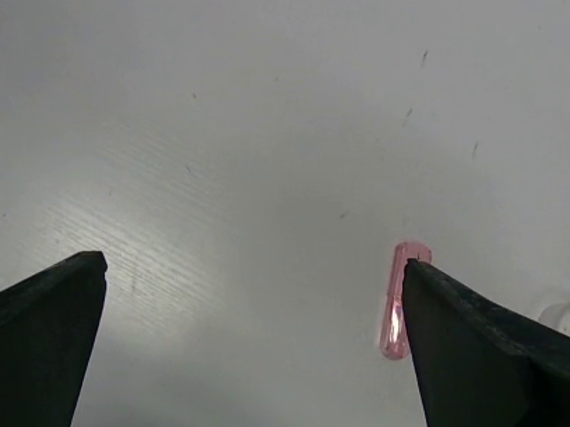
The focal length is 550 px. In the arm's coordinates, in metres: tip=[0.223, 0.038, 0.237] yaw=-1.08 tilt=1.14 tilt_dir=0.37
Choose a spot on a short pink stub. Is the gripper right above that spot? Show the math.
Short pink stub: at (394, 345)
Spot straight below the gripper: (174, 312)
Error right in the image ≈ 0.155 m
Error up in the image ≈ -0.019 m
Image right, in the arm's axes = (cos(yaw), sin(yaw)) = (cos(-1.08), sin(-1.08)) = (0.471, -0.882)
Image up, in the arm's axes = (-sin(yaw), cos(yaw)) = (0.882, 0.471)
Move = error right * image right + error up * image up = 0.155 * (0.471, -0.882) + (-0.019) * (0.882, 0.471) = (0.056, -0.146) m
New position = tip + move = (0.223, 0.038) + (0.056, -0.146) = (0.279, -0.108) m
Length of the move = sqrt(0.056^2 + (-0.146)^2) = 0.156 m
Lined up (within 0.02 m)? 0.156 >= 0.02, so no
